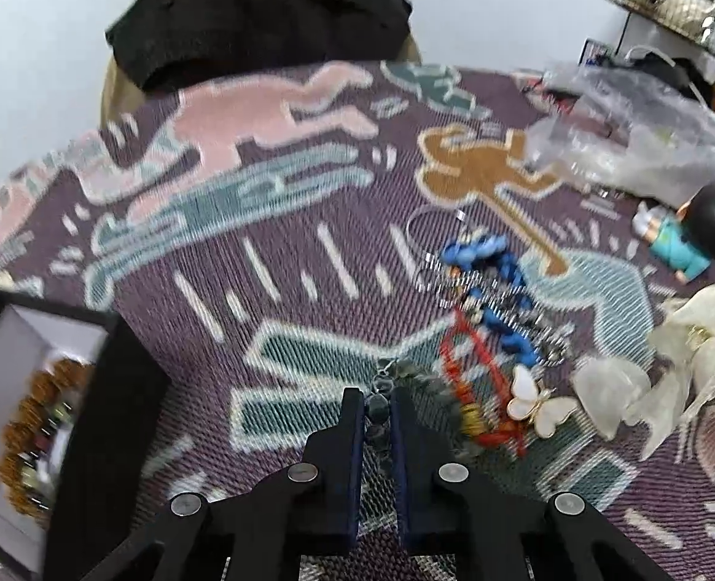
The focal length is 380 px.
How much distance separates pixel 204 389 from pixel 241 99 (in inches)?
10.94

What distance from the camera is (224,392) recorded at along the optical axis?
0.558 feet

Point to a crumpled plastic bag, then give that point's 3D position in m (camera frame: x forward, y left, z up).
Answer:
(648, 144), at (0.241, -0.253, 0.132)

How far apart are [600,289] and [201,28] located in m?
0.55

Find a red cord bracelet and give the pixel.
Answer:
[466,366]

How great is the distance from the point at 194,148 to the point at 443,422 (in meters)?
0.30

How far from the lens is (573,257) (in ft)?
0.78

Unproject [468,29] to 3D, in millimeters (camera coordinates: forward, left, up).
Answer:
(894, -318, 778)

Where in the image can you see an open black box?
[126, 427]

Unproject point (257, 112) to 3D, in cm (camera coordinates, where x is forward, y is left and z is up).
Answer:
(32.7, 9.8, 17.1)

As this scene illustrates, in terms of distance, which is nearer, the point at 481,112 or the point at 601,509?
the point at 601,509

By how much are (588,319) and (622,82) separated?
1.028 ft

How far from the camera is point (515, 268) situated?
21.6 cm

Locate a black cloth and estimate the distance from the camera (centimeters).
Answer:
(261, 21), 44.2 centimeters

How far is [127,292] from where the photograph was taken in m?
0.20

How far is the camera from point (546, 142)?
0.889ft

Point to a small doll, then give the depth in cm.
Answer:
[691, 236], 21.1 cm

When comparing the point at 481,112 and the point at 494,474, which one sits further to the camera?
the point at 481,112

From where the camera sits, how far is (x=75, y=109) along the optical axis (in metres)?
1.05

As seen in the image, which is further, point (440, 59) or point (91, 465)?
point (440, 59)

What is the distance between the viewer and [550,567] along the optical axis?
0.171ft

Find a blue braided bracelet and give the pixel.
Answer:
[485,255]

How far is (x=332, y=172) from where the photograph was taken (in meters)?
0.28
